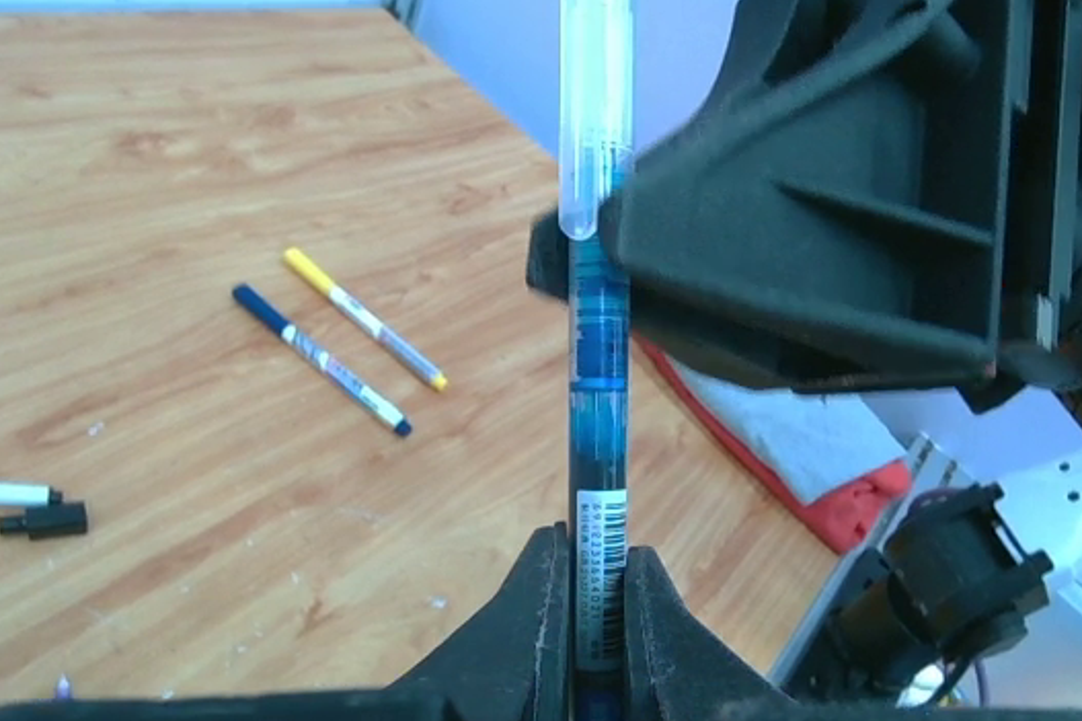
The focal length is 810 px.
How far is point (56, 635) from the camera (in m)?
0.339
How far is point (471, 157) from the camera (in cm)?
73.2
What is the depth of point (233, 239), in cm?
53.1
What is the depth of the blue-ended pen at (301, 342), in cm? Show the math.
Actual size: about 14.2 cm
Edge pixels: (235, 288), (409, 431)
Apparent size = sqrt((409 - 235)^2 + (431 - 288)^2) = 225 px
Distance = focal length * actual size / apparent size = 810 * 14.2 / 225 = 51.1 cm
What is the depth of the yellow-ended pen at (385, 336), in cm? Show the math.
Actual size: about 14.3 cm
Edge pixels: (286, 251), (445, 387)
Apparent size = sqrt((445 - 286)^2 + (387 - 251)^2) = 209 px
Distance = focal length * actual size / apparent size = 810 * 14.3 / 209 = 55.4 cm
